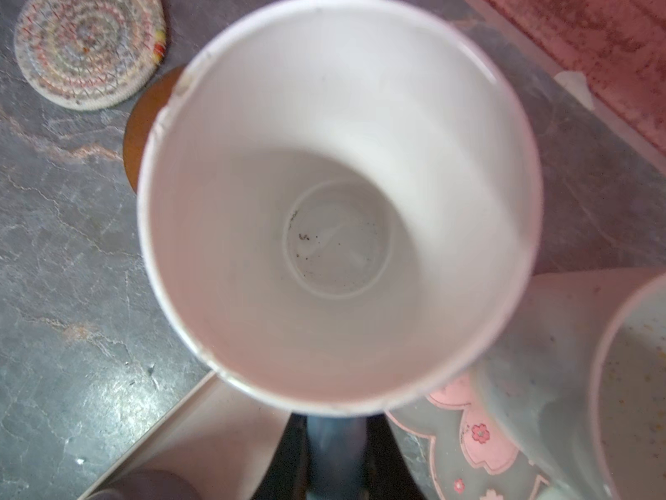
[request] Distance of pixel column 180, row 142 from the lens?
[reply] 6.0 cm
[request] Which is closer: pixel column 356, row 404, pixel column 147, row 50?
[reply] pixel column 356, row 404
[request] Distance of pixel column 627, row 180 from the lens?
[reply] 19.5 cm
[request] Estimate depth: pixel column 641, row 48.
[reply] 18.3 cm
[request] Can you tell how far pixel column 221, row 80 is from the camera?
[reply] 6.0 cm
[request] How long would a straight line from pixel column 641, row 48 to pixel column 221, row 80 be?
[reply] 27.4 cm
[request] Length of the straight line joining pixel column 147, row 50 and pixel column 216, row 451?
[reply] 25.2 cm
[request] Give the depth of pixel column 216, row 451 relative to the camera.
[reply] 16.8 cm
